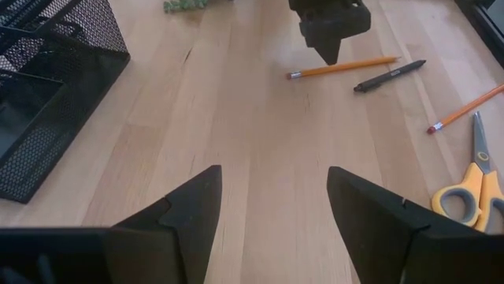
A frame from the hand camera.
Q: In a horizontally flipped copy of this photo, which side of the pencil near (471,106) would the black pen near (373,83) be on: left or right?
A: right
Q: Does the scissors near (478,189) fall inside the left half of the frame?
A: no
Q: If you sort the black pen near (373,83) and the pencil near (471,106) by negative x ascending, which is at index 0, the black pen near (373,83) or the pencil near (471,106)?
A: the pencil
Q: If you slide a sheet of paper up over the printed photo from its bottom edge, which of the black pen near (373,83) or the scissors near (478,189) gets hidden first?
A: the scissors
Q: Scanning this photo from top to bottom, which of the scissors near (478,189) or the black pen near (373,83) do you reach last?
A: the scissors
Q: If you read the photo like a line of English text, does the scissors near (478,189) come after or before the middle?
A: after
